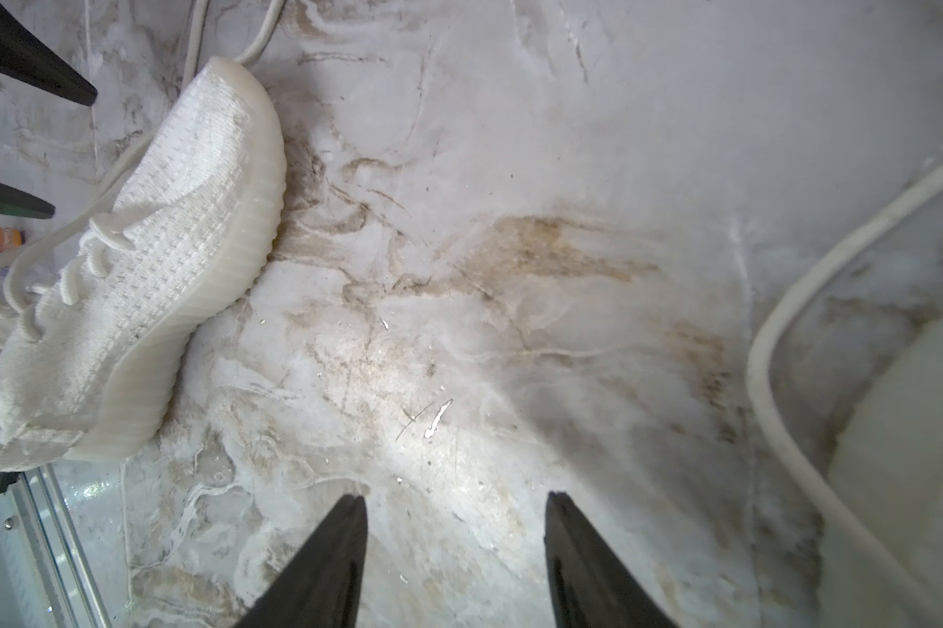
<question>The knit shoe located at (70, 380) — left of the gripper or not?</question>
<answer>Yes</answer>
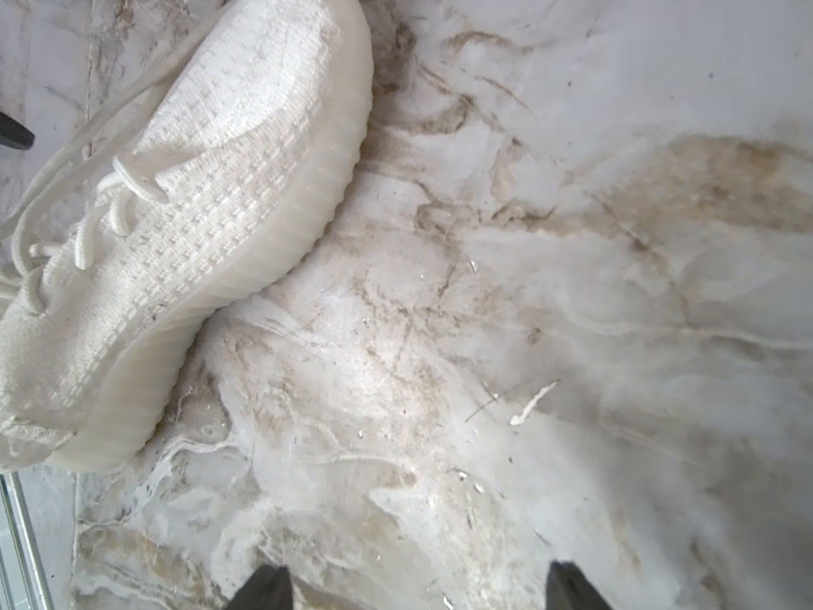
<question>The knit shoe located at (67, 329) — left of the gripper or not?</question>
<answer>Yes</answer>
